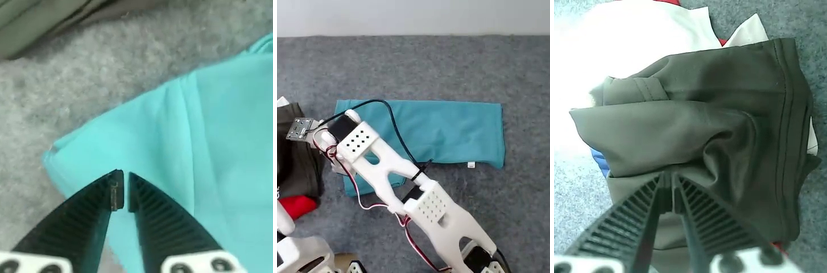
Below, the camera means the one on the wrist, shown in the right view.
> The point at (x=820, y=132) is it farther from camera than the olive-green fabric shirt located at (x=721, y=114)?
yep
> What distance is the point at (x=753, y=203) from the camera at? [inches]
The point at (x=753, y=203) sits about 9.8 inches away.
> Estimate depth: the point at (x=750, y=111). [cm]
21.9 centimetres from the camera.
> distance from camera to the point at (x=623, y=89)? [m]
It's roughly 0.199 metres from the lens.
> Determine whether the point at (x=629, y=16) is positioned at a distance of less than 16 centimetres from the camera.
nope
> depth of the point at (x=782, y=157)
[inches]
That's 9.1 inches.
